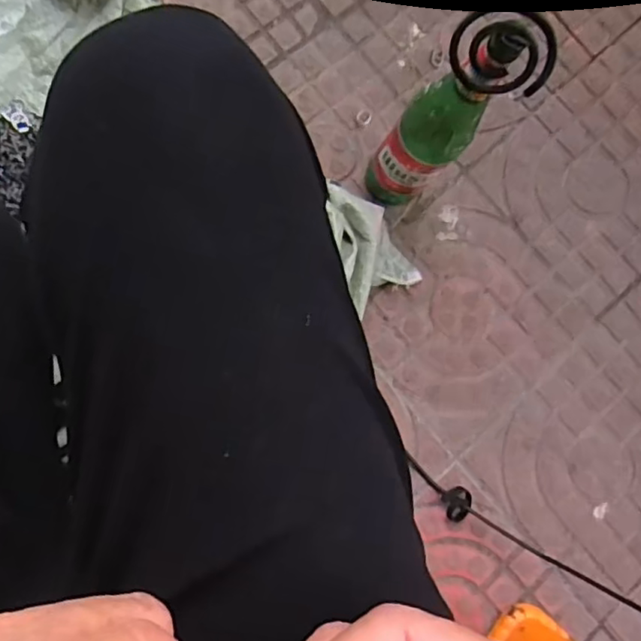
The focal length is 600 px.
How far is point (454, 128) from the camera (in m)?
0.557
